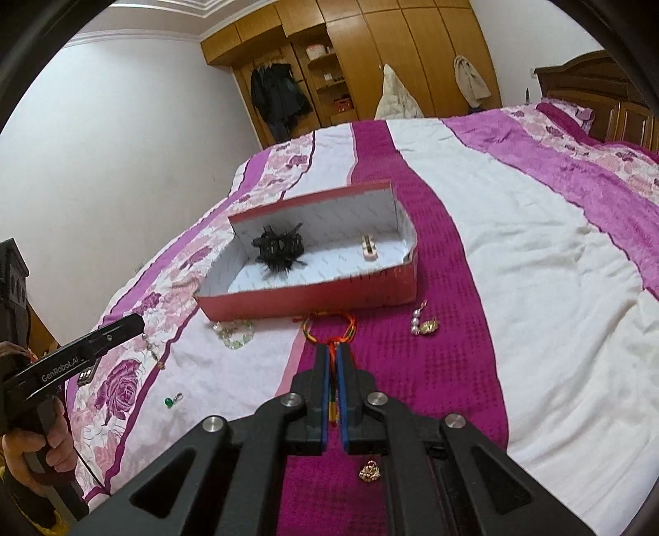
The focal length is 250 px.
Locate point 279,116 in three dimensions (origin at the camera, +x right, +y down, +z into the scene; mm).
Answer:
(-609, -2052, 2525)

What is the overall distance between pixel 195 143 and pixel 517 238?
257.4 cm

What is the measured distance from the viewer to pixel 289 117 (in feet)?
8.399

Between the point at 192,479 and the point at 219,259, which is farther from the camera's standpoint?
the point at 219,259

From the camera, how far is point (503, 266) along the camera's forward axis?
0.239 m

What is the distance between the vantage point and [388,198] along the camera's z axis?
13.17 inches

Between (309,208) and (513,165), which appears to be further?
(513,165)

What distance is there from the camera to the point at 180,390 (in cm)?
23.6

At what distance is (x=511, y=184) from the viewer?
397 mm

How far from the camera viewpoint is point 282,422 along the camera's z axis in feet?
0.222

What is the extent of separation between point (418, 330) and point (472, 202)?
0.296 metres

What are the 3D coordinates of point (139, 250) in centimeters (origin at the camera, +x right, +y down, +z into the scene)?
(-134.5, -25.3, 140.8)

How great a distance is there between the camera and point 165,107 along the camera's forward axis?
4.787ft

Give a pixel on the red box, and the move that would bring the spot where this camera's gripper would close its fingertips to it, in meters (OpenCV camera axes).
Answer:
(312, 299), offset (-0.018, -0.023, 0.131)

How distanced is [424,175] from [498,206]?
9.99 inches

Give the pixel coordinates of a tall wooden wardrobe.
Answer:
[370,53]

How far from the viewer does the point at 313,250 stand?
393 mm

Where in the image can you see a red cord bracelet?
(330,330)

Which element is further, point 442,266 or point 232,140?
point 232,140

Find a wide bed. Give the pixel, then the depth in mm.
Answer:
(515, 231), 276 mm

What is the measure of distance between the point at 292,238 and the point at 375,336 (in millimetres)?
215
